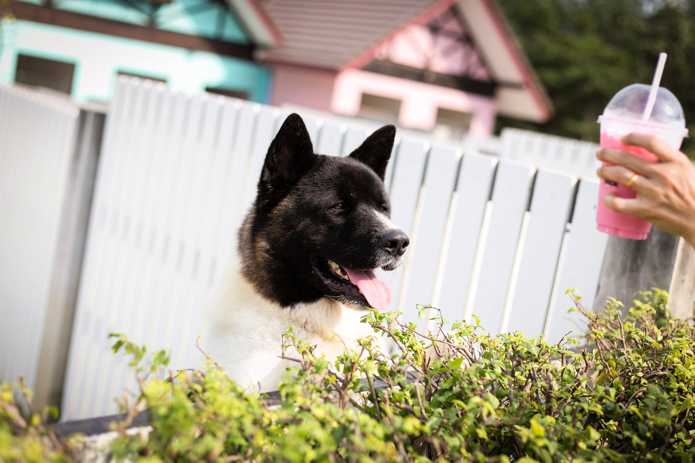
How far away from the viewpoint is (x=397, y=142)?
3.07m

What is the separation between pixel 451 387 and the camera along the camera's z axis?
5.13 feet

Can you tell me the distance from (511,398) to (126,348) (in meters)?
1.02

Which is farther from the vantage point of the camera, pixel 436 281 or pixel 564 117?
pixel 564 117

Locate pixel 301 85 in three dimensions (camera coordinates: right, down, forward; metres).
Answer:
(-1.25, -3.98, 15.45)

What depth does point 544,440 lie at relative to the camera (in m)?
1.20

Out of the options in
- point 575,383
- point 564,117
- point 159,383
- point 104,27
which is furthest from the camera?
point 564,117

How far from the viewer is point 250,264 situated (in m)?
2.54

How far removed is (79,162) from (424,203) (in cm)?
305

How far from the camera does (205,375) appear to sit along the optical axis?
135 cm

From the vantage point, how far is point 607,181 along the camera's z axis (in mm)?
1962

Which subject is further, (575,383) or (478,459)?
(575,383)

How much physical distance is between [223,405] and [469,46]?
1771cm

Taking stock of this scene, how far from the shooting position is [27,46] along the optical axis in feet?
41.7

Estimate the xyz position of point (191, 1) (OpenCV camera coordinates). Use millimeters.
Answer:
(-3933, -5824, 14328)

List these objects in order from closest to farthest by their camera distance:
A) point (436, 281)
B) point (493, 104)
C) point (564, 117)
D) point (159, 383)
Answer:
point (159, 383), point (436, 281), point (493, 104), point (564, 117)

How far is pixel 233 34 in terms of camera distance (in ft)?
49.2

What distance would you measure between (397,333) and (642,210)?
88 cm

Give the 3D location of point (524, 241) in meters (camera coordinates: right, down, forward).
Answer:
(0.86, 0.05, 2.77)

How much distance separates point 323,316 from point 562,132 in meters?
30.5

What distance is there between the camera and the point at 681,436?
1.49m

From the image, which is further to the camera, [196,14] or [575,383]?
[196,14]

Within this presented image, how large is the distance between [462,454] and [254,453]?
0.57 meters
